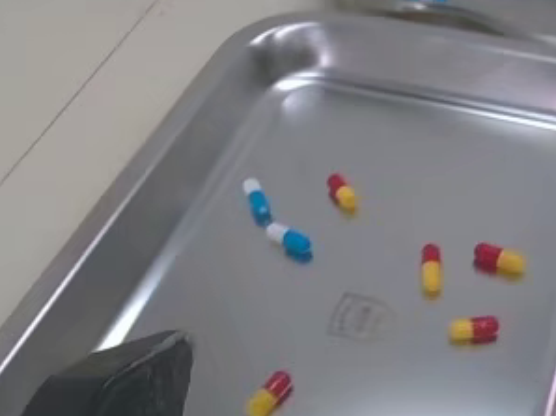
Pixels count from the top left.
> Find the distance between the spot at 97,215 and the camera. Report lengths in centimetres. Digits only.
30.2
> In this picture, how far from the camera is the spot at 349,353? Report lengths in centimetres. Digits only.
26.5
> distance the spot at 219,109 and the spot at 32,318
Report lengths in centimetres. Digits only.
12.6
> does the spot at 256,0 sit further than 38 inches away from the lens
Nope
